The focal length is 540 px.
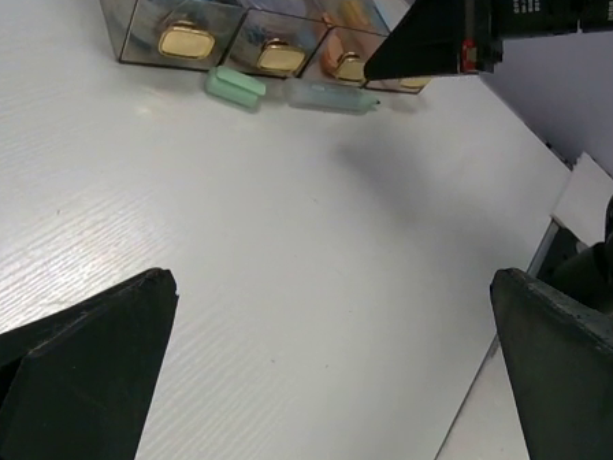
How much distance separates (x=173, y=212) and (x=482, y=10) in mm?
235

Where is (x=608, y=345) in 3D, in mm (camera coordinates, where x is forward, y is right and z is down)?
(84, 50, 19)

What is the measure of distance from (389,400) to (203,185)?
0.630ft

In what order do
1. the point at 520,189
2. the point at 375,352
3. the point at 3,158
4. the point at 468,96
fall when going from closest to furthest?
the point at 3,158 < the point at 375,352 < the point at 520,189 < the point at 468,96

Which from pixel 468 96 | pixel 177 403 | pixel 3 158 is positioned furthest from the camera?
pixel 468 96

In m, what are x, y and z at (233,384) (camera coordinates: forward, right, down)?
(0.311, -0.041, 0.087)

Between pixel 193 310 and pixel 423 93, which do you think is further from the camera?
pixel 423 93

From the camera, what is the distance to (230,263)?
352 millimetres

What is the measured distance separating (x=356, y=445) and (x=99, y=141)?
0.251 meters

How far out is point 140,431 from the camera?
0.133 m

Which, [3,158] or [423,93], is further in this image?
[423,93]

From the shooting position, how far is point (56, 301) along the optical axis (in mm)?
291

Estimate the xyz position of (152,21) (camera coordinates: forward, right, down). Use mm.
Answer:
(375, -105, -144)

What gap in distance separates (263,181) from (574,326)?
0.325 metres

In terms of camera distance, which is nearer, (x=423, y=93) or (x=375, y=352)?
(x=375, y=352)

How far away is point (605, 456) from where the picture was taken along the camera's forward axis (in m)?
0.081

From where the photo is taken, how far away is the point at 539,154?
0.646 m

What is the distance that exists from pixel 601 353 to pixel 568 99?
69.8 centimetres

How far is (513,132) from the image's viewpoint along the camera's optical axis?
645 millimetres

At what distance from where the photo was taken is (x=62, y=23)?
0.392 metres

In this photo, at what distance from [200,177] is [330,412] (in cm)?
17.9

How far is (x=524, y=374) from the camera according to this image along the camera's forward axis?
0.395 feet

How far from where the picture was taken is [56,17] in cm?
39.3
